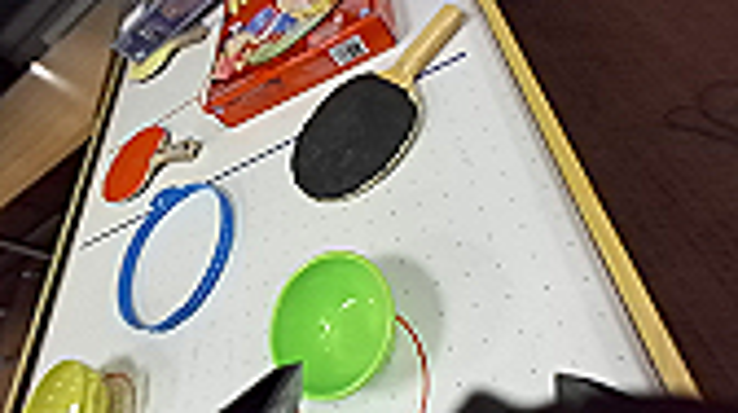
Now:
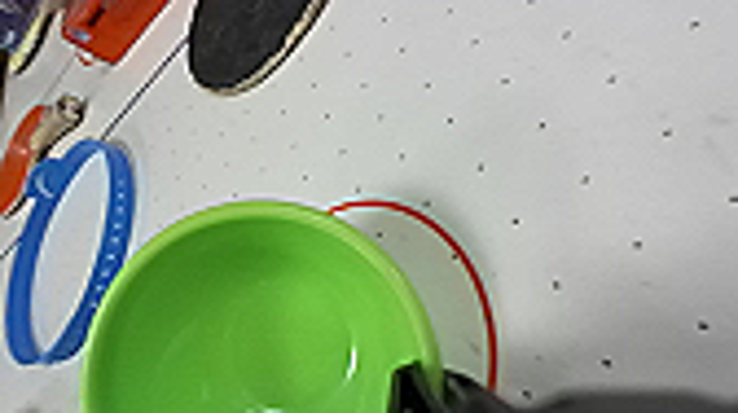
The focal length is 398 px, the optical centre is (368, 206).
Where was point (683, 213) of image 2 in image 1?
[513, 369]
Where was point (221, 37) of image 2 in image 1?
[318, 159]
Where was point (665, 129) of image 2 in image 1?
[519, 330]
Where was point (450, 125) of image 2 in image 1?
[434, 284]
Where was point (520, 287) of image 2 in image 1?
[443, 379]
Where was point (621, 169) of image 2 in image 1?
[498, 340]
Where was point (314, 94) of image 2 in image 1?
[368, 227]
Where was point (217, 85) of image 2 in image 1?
[309, 192]
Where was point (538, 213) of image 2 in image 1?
[460, 346]
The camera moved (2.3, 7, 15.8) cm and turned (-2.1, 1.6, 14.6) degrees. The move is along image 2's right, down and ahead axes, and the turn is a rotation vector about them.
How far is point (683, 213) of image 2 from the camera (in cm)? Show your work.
Same point in image 1: (513, 369)
Lens distortion: small
Without the rotation = (513, 369) rotated by (2.1, -1.6, -14.6) degrees = (533, 312)
Parallax in x = 533 − 683 = -150 px
Pixels from centre = 533 − 368 = 165 px
Depth = (focal length × move right − pixels from centre × move ahead) / parallax = (398 × 2.3 − 165 × 15.8) / (-150) = (915.4 − 2607) / (-150) = -1691.6 / (-150) = 11.3 cm
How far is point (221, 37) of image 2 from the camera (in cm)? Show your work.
Same point in image 1: (318, 159)
Lens distortion: small
Without the rotation = (318, 159) rotated by (2.1, -1.6, -14.6) degrees = (294, 160)
Parallax in y = 160 − 37 = 123 px
Pixels from centre = 160 − 206 = -46 px
Depth = (focal length × move down − pixels from centre × move ahead) / parallax = (398 × 7 − (-46) × 15.8) / 123 = (2786 − (-726.8)) / 123 = 3512.8 / 123 = 28.6 cm
